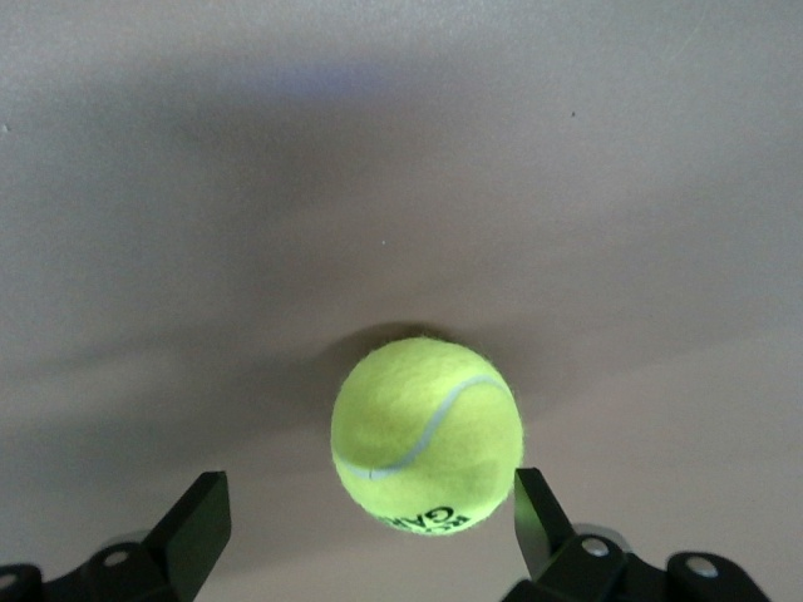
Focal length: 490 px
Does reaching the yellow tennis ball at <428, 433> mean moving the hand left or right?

right

